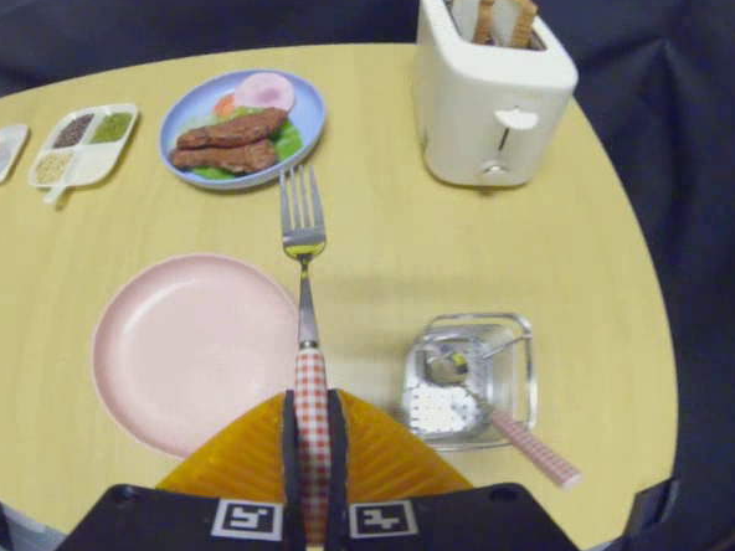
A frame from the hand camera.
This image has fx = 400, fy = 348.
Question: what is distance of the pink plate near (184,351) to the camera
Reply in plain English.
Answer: The pink plate near (184,351) lies at roughly 32.2 cm from the camera.

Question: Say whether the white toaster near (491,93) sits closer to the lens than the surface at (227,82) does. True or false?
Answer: true

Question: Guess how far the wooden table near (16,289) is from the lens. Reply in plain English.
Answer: Relative to the camera, the wooden table near (16,289) sits at a depth of 33.2 cm.

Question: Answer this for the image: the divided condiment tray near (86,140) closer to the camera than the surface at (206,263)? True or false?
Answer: false

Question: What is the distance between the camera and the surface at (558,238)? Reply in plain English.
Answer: The distance from the camera to the surface at (558,238) is 39.2 cm.

